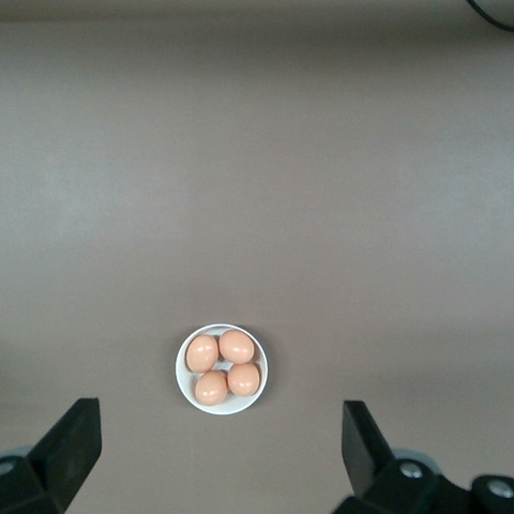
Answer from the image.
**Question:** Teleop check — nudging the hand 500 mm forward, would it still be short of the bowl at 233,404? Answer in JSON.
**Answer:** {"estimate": false}

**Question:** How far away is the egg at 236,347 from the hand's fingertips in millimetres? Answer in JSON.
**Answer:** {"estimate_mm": 363}

